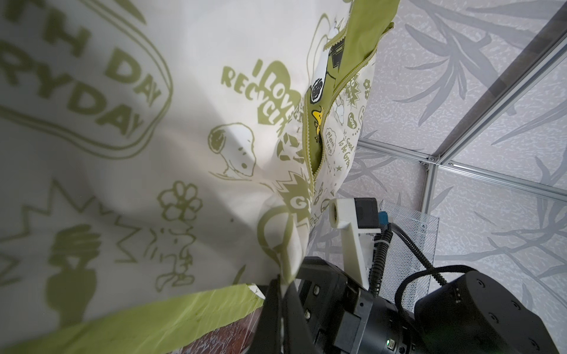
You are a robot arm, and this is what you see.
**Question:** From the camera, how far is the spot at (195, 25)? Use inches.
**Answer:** Approximately 3.0 in

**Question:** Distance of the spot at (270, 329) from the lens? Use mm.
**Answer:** Approximately 64 mm

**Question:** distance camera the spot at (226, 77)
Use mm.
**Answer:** Approximately 96 mm

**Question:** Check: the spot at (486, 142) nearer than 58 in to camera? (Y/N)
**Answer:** Y

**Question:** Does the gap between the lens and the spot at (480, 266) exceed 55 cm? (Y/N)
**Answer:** Y

